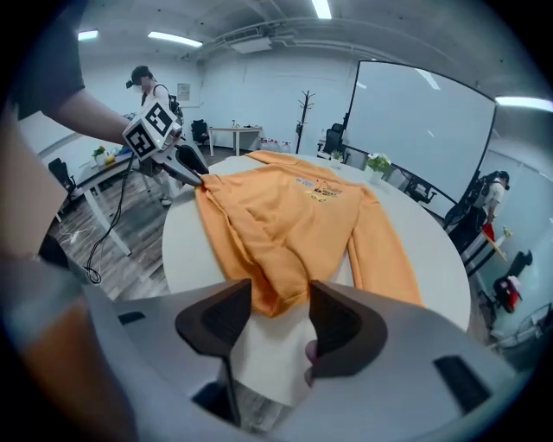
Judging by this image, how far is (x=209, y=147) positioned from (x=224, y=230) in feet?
15.706

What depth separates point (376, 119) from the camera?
80.6 centimetres

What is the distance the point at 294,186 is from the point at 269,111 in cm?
353.3

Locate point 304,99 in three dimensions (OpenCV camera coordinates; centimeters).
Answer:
(51.7, -264.8, 231.0)

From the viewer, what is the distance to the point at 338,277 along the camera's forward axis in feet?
0.528

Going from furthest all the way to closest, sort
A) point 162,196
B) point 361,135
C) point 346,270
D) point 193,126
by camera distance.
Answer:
1. point 193,126
2. point 162,196
3. point 361,135
4. point 346,270

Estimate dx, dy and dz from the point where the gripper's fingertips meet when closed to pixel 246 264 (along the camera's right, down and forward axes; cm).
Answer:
(-3.7, 0.6, 4.8)

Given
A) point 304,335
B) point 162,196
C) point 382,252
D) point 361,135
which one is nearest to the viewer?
point 304,335

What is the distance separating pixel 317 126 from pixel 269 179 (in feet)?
9.817

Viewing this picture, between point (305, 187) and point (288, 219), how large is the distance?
0.551 ft

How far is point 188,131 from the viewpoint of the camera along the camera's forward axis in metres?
3.359

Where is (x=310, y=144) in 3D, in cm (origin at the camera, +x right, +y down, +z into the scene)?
(67.9, -170.2, 277.4)

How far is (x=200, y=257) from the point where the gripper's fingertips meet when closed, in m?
0.113

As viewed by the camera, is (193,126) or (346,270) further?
(193,126)

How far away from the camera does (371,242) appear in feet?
0.712

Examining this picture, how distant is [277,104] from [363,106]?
102.97 inches

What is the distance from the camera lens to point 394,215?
33.8 centimetres

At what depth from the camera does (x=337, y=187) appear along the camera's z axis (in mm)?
393

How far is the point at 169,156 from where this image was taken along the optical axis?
0.195 metres

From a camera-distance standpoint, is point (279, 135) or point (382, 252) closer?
point (382, 252)

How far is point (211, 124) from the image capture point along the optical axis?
3.469 meters

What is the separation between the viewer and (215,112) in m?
3.198

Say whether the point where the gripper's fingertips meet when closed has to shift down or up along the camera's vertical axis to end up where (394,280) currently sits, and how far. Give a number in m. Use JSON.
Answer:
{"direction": "down", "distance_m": 0.048}

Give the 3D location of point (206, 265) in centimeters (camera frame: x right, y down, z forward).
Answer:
(-9.7, 6.2, 14.9)

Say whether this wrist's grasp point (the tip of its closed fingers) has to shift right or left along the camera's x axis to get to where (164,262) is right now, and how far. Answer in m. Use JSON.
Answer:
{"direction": "left", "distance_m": 0.151}

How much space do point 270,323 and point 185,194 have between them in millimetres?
310

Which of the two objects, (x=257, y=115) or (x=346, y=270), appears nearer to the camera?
(x=346, y=270)
